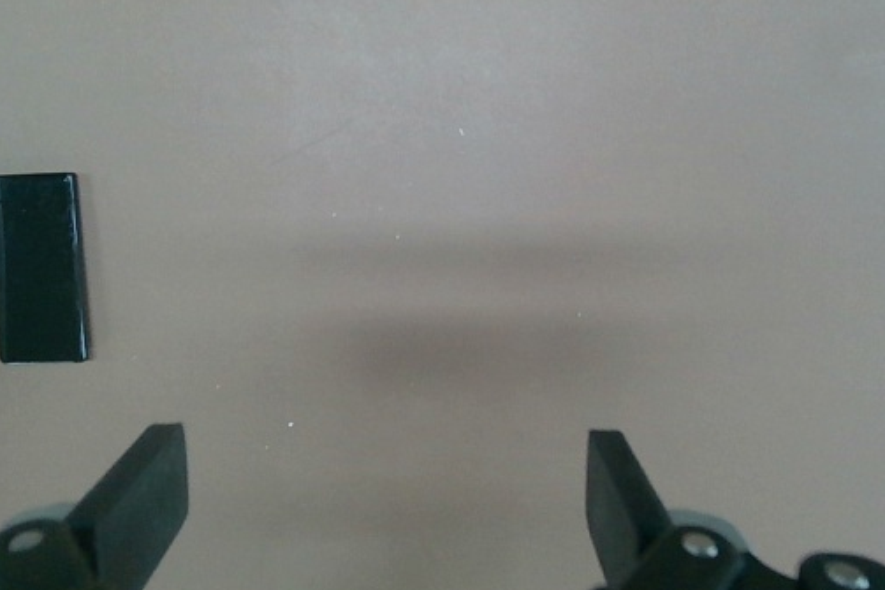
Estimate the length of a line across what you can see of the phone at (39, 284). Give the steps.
True span ≈ 15.6 cm
Endpoints: (30, 174), (46, 362)
Span in pixels = √((46 − 30)² + (362 − 174)²) = 189 px
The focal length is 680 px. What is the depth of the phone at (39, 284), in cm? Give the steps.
Distance = focal length × true span / span in pixels = 680 × 15.6 / 189 = 56.1 cm
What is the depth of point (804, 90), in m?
0.548
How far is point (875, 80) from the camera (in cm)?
54.7
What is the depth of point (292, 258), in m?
0.560
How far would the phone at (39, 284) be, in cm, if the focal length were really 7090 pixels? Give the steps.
Distance = focal length × true span / span in pixels = 7090 × 15.6 / 189 = 585.2 cm
